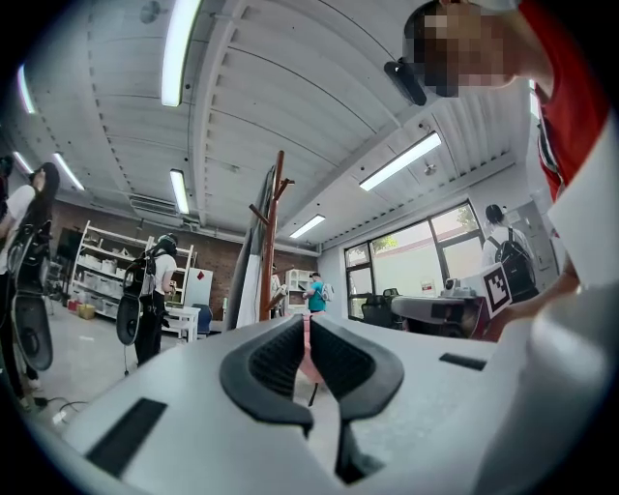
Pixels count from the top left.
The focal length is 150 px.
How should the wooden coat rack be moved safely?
Hold it firmly by its main pole and keep it upright so that it doesn't tip and anything hanging on it stays put.
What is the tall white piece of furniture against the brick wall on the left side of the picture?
It is a white shelving unit with items stored on it.
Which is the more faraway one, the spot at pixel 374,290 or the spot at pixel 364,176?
The spot at pixel 374,290.
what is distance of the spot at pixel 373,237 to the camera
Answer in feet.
12.9 ft.
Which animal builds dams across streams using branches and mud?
The beaver builds dams from branches and mud.
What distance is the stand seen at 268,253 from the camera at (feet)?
1.5 ft.
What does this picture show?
A fisheye view past a gripper's dark jaws shows a bright room with several people, some wearing backpack-like gear, along with a wooden coat rack, shelves and ceiling lights.
